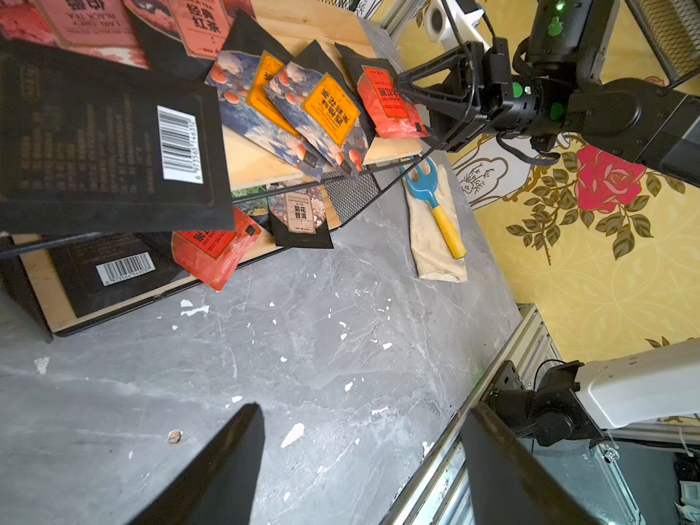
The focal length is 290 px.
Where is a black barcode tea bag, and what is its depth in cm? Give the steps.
Pixel: (86, 136)
Edge pixels: (88, 232), (98, 59)
Span in the image = √((98 - 88)² + (232 - 59)²) = 173 px
True span ≈ 7.7 cm
Distance from the camera = focal length · true span / span in the image = 290 · 7.7 / 173 = 12.9 cm
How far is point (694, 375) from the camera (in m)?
0.282
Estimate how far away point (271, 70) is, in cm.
19.3
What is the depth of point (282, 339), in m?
0.318
